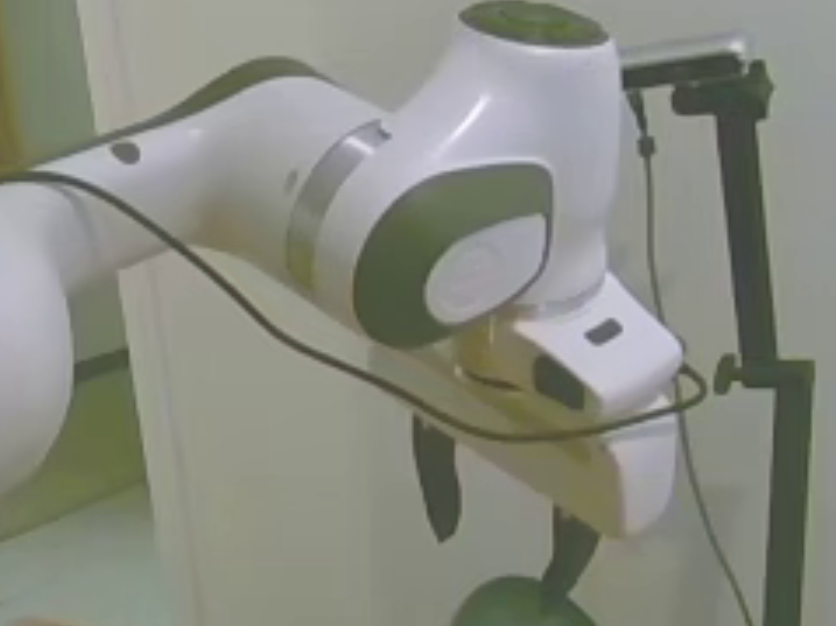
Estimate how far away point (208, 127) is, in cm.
64.0
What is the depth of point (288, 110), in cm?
63.0
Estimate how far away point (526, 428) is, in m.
0.727
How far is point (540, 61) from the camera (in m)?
0.590
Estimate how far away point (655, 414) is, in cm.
67.7
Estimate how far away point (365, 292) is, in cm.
58.6
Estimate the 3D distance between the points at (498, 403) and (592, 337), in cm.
8.3
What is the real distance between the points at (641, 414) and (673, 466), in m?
0.039
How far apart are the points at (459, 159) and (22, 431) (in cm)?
23.2
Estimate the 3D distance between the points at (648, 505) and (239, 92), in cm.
29.0
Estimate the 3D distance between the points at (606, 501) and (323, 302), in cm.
19.5
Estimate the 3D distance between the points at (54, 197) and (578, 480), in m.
0.313
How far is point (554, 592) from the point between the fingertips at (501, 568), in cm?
5.6
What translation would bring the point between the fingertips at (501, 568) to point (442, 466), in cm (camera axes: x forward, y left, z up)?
-1.7, 3.9, 6.2
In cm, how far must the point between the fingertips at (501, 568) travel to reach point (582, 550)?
7.6
